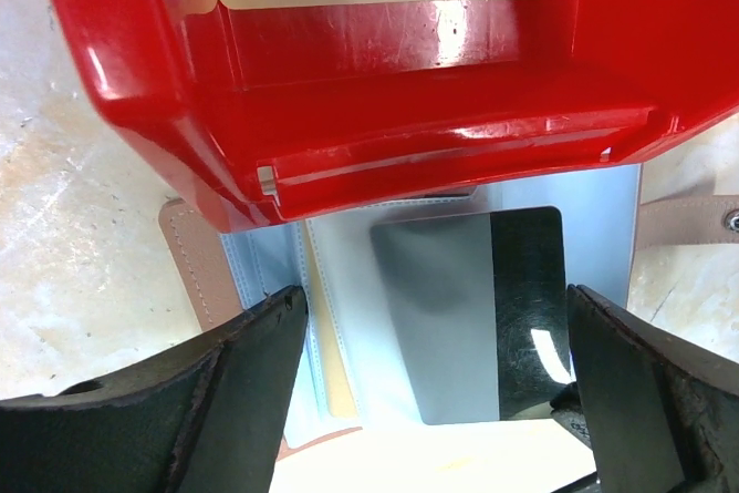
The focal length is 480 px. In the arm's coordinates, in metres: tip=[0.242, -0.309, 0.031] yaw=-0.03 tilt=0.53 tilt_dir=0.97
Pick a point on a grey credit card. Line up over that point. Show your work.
Grey credit card: at (472, 269)
Going straight down, the gripper lands at: (433, 297)
Gap right in the picture: about 0.011 m
Gap up in the picture: about 0.009 m
Picture right, in the arm's axes = (cos(yaw), sin(yaw)) = (cos(-0.03), sin(-0.03)) = (1.000, -0.030)
Picture up, in the arm's axes = (-sin(yaw), cos(yaw)) = (0.030, 1.000)
Move = gap right * picture right + gap up * picture up = 0.011 * (1.000, -0.030) + 0.009 * (0.030, 1.000) = (0.011, 0.009) m
New position = tip + move = (0.242, -0.309) + (0.011, 0.009) = (0.253, -0.300) m
Length of the move = sqrt(0.011^2 + 0.009^2) = 0.014 m
Already lined up (within 0.02 m)? 0.014 < 0.02, so yes
